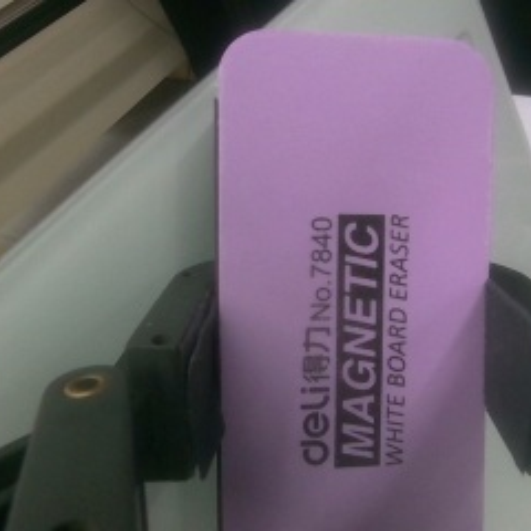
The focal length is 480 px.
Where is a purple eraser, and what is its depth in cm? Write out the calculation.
Pixel: (355, 116)
Endpoints: (220, 280), (485, 280)
Span in the image = 485 - 220 = 265 px
Actual span ≈ 4.8 cm
Depth = focal length · actual span / span in the image = 480 · 4.8 / 265 = 8.7 cm
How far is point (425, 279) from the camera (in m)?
0.09
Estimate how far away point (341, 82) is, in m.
0.08
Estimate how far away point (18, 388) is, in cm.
8.9
